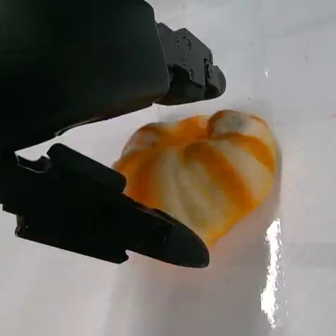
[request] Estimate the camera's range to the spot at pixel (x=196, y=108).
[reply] 24.3 centimetres
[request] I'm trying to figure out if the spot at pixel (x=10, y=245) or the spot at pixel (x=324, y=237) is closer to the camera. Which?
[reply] The spot at pixel (x=324, y=237)
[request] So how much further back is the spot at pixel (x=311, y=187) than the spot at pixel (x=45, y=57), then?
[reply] 9.9 centimetres
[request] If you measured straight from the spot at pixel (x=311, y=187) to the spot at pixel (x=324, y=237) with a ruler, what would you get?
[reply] 3.1 centimetres
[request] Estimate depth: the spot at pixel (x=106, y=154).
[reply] 26.6 centimetres
